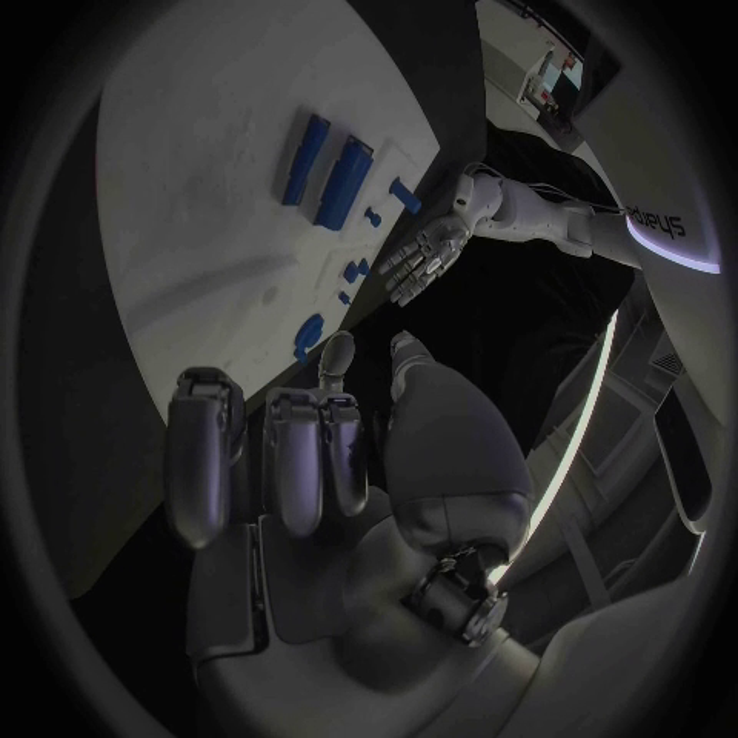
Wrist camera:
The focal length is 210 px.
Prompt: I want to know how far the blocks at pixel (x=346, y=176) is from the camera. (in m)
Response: 0.133 meters

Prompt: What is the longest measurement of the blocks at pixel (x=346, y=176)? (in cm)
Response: 6.2 centimeters

